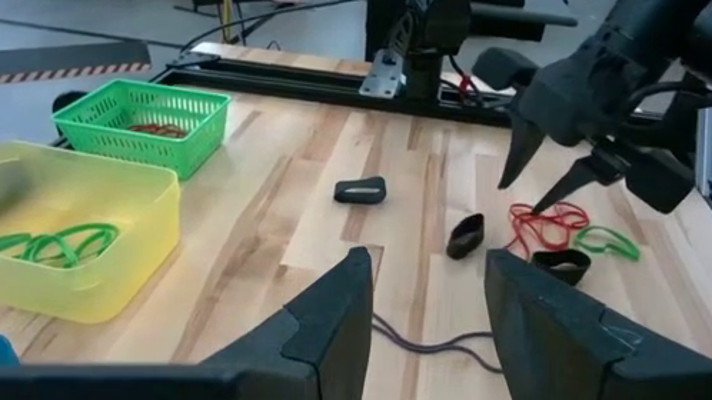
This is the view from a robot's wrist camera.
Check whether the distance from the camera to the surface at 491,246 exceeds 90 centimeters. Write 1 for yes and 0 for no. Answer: 0
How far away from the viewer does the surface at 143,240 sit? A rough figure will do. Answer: ~37 centimeters
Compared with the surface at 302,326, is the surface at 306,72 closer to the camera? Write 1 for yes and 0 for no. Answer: 0
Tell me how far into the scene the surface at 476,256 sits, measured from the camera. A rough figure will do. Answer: ~43 centimeters
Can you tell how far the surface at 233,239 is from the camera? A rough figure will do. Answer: ~44 centimeters
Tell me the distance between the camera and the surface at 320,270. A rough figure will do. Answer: ~41 centimeters
